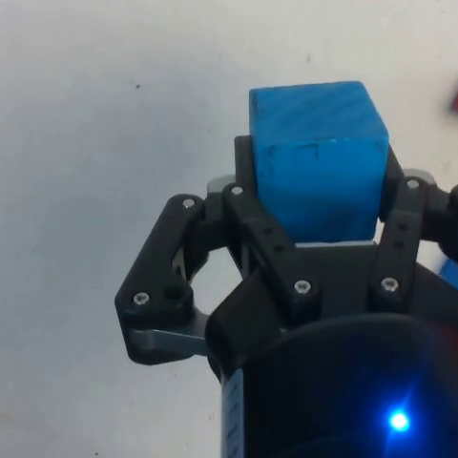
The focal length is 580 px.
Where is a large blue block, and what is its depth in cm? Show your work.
Position in the image: (341, 171)
Edges: (256, 168), (387, 158)
Span in pixels = sqrt((387 - 256)^2 + (168 - 158)^2) = 131 px
Physical span: about 4.2 cm
Distance = focal length * physical span / span in pixels = 580 * 4.2 / 131 = 18.6 cm
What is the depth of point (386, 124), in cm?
41.8
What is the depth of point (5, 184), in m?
0.45
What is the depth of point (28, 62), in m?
0.39
